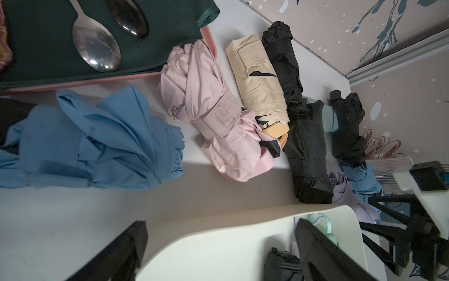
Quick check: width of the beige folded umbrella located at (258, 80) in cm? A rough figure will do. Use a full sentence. To fit around the beige folded umbrella located at (258, 80), the fingers should spread 7 centimeters.
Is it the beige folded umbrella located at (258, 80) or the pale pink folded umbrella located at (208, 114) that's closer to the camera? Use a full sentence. Comparing the beige folded umbrella located at (258, 80) with the pale pink folded umbrella located at (208, 114), the nearer to the camera is the pale pink folded umbrella.
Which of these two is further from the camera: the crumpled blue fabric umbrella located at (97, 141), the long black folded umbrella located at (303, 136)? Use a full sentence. For the crumpled blue fabric umbrella located at (97, 141) versus the long black folded umbrella located at (303, 136), the deeper object is the long black folded umbrella.
